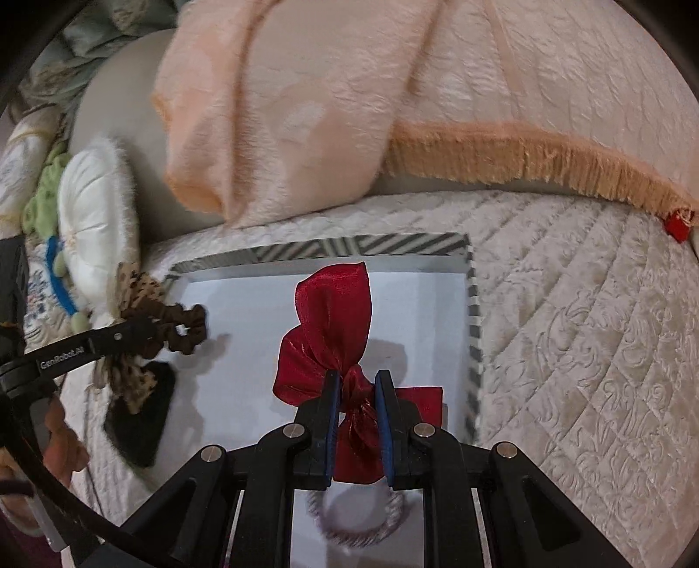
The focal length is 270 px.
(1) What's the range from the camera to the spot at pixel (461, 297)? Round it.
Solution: 17 centimeters
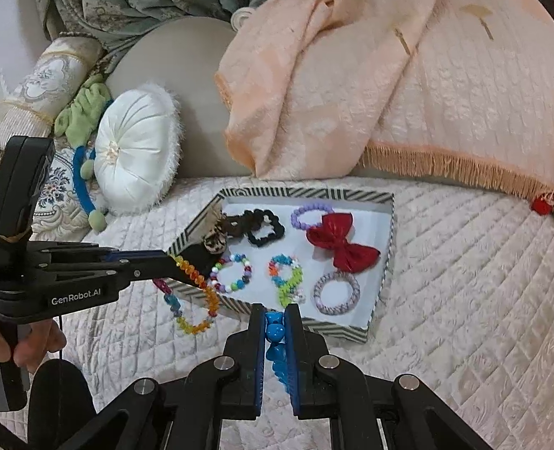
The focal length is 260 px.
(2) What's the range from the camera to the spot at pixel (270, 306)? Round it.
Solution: 30 centimeters
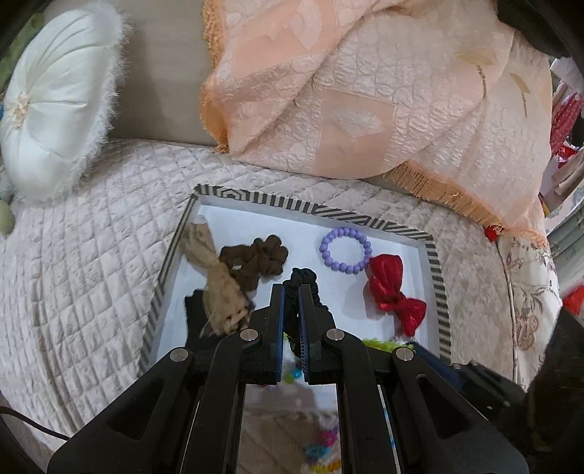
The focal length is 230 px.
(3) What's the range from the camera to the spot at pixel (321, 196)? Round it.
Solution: 33 centimeters
